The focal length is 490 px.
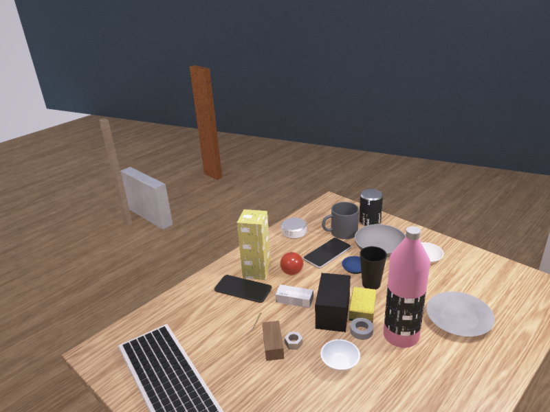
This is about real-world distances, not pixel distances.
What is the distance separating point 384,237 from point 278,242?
340 mm

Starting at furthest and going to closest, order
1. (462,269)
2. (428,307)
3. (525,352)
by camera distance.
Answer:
(462,269) → (428,307) → (525,352)

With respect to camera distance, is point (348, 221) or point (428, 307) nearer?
point (428, 307)

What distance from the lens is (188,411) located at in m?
1.03

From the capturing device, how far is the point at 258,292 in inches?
53.50

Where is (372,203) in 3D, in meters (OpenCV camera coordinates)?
(0.317, -0.008, 1.579)

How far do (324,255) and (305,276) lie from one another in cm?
10.6

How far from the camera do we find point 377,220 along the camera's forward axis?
161.9 cm

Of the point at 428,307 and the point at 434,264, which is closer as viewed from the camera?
the point at 428,307

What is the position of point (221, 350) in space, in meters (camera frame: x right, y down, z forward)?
(-0.131, 0.355, 1.191)

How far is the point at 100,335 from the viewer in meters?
1.25

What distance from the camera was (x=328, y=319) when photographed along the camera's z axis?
121.2 centimetres

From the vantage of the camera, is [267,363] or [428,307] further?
[428,307]

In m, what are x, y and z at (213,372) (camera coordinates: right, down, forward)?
(-0.144, 0.389, 1.133)

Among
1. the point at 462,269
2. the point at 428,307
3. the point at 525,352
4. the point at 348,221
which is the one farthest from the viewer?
the point at 348,221

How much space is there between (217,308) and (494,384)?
0.70 meters

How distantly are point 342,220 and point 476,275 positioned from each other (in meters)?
0.42

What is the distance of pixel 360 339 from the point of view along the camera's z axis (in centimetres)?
119.9

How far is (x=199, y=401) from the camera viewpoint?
3.434 feet

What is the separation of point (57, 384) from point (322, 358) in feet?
5.32

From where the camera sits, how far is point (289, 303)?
51.88 inches

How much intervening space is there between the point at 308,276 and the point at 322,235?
0.720 feet

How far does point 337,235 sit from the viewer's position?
5.172 ft
